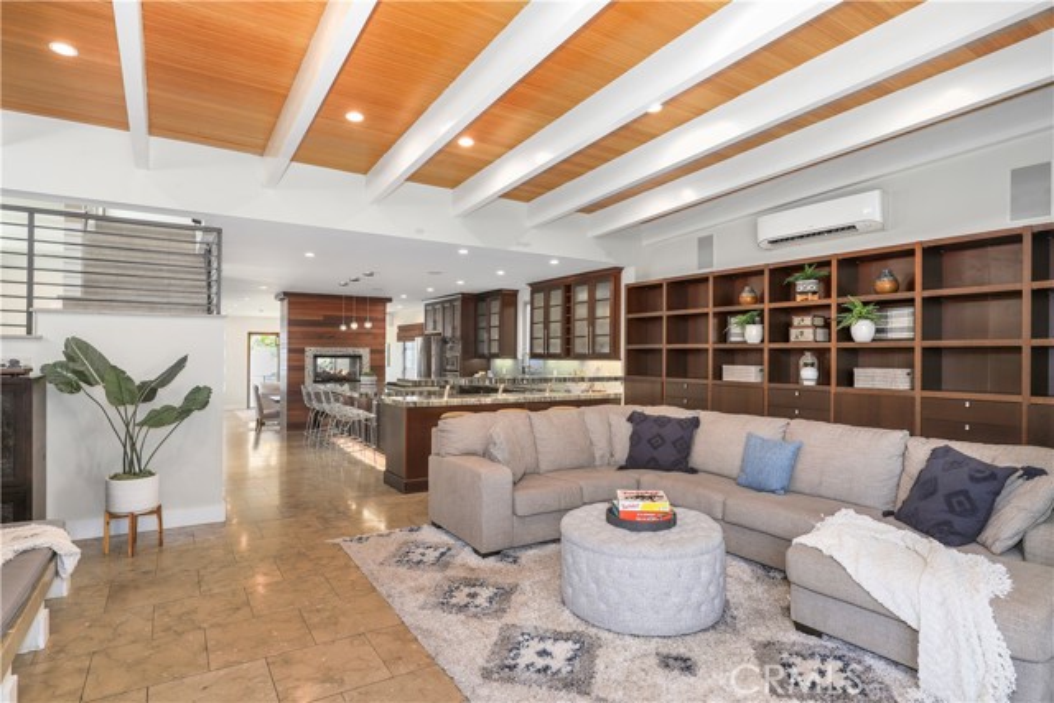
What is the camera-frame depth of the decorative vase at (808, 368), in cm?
536.3
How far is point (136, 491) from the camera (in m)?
3.922
